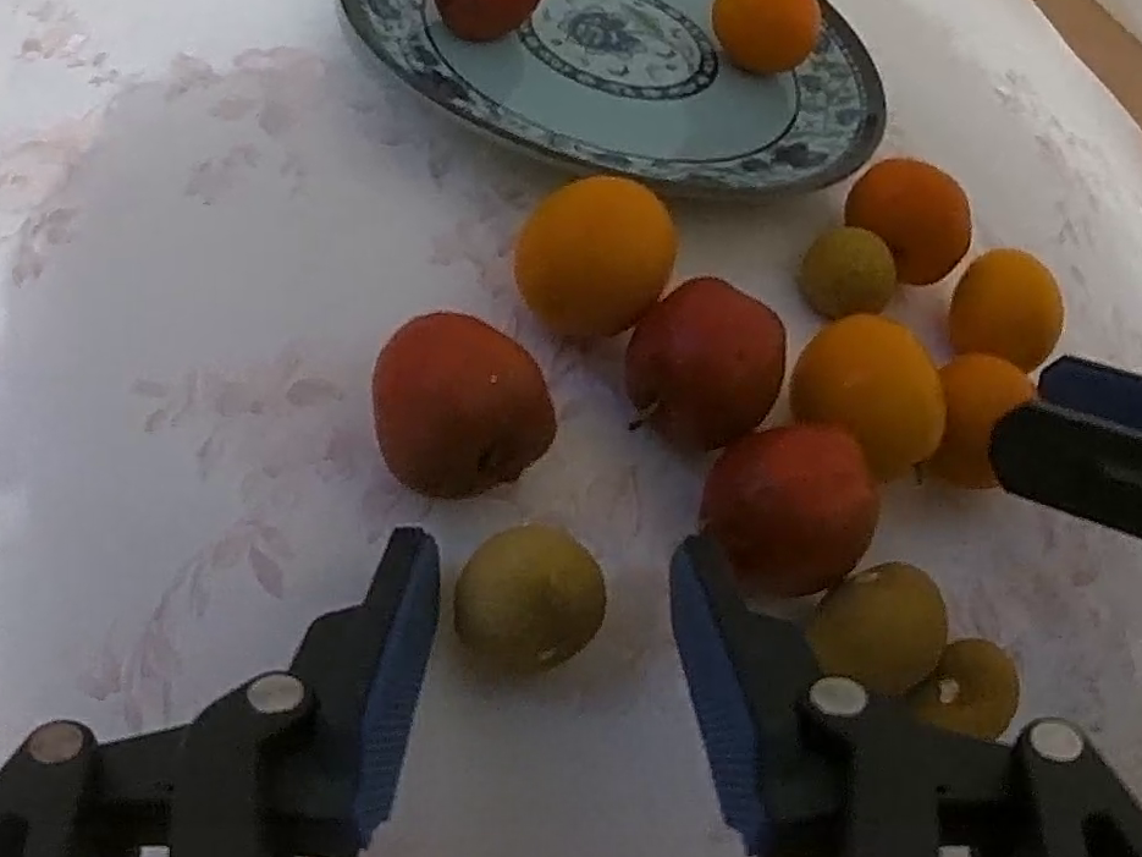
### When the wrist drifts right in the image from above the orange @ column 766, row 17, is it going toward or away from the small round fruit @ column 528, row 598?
away from

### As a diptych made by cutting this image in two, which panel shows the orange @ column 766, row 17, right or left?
right

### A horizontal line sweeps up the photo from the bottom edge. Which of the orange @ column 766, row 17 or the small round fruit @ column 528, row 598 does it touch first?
the small round fruit

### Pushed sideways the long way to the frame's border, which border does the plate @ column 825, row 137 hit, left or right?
left

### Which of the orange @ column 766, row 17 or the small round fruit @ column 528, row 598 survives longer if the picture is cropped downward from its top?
the small round fruit

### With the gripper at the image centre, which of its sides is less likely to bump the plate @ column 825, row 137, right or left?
left

